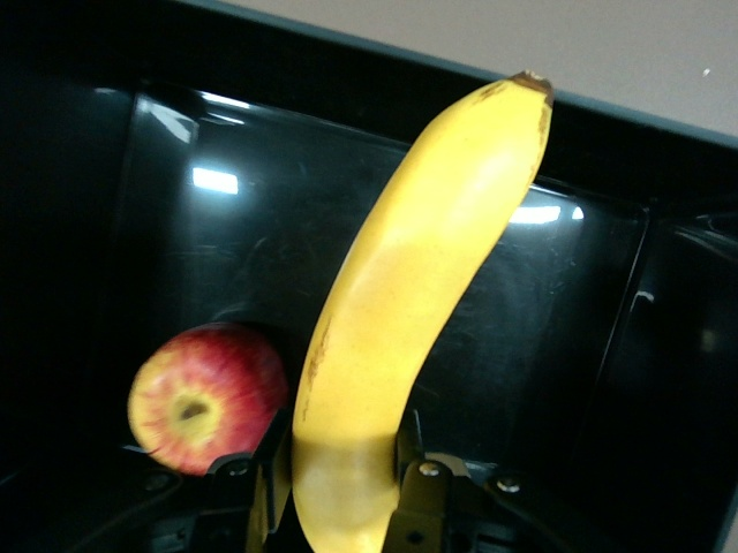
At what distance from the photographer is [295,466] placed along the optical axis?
5.48 inches

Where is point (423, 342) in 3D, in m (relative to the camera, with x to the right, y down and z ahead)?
(0.014, 0.017, 0.127)

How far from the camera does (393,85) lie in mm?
180

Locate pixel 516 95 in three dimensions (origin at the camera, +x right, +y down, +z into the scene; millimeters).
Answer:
(37, -48, 114)

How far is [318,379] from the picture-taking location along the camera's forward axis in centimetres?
12.9

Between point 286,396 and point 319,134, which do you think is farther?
point 319,134

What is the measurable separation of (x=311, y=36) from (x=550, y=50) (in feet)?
0.51

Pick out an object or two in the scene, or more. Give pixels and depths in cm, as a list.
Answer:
- apple (206, 395): 19.9 cm
- box wall (290, 65): 18.4 cm
- banana (427, 265): 11.8 cm

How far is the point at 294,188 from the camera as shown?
0.25m

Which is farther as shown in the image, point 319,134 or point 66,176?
point 319,134

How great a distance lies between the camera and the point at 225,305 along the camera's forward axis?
261mm

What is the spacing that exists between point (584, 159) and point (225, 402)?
0.20 metres

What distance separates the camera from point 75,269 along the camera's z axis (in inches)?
8.97

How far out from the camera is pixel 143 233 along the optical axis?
255 millimetres

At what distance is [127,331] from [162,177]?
3.63 inches

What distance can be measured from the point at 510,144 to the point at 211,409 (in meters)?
0.17

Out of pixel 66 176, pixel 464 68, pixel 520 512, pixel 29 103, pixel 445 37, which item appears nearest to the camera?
pixel 520 512

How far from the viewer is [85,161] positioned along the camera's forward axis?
218 mm
